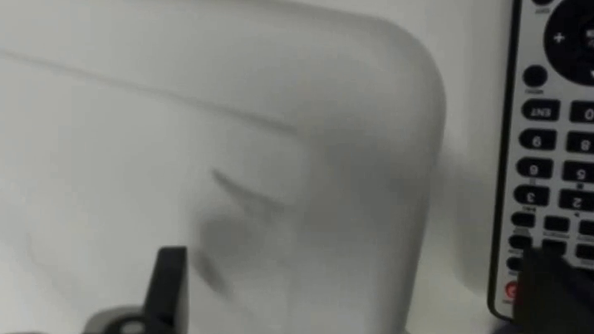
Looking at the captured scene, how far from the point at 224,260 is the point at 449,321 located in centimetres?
14.7

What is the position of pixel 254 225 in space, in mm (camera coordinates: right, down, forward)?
(-10, 14, 146)

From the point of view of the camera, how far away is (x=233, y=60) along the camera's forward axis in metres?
0.133

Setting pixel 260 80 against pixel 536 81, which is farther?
pixel 536 81

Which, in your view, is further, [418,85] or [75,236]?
[75,236]

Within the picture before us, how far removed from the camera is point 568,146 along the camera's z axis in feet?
0.690

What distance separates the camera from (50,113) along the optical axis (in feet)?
0.526

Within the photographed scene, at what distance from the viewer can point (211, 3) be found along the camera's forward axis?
0.132 m

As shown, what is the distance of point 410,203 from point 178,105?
0.058m

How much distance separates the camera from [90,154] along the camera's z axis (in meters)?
0.160

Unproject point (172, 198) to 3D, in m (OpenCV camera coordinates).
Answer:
(-0.032, 0.008, 0.154)

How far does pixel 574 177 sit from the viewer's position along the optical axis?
0.213 metres

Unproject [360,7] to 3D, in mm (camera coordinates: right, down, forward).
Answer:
(24, -60, 239)

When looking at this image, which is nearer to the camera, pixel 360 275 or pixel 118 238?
pixel 360 275

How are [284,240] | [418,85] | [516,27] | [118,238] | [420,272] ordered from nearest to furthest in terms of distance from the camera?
[418,85]
[284,240]
[118,238]
[516,27]
[420,272]

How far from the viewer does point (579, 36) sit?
0.200 meters

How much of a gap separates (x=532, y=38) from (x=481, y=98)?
0.107 feet

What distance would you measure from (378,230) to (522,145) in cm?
10.5

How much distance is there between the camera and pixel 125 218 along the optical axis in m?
0.163

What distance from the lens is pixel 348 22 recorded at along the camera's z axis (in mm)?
124

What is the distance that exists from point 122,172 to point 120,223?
0.052 ft

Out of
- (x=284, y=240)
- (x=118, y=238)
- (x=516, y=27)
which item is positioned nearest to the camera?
(x=284, y=240)

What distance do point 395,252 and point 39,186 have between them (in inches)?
4.14
